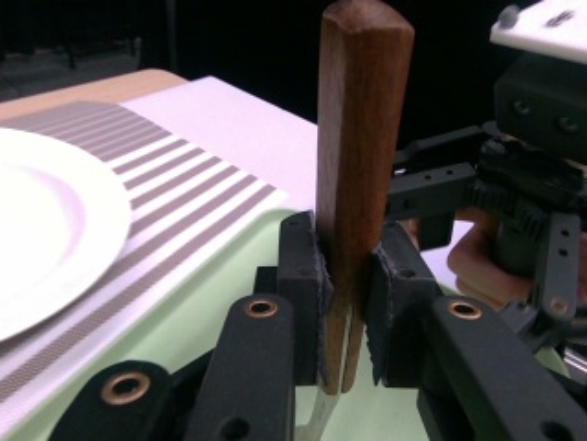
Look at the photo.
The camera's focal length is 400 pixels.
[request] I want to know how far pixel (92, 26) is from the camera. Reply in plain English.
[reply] Somewhere near 216.6 centimetres.
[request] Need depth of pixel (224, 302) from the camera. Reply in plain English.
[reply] Around 27.6 centimetres.
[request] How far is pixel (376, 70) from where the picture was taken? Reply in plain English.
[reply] I'd say 6.6 centimetres.
